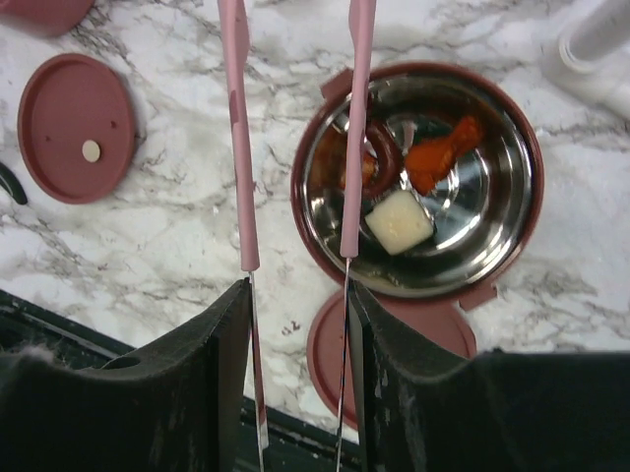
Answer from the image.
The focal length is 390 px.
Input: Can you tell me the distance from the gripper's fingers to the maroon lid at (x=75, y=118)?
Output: 14.3 inches.
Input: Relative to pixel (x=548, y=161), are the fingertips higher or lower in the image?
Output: Lower.
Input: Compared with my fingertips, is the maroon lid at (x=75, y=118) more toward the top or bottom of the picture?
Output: Top.
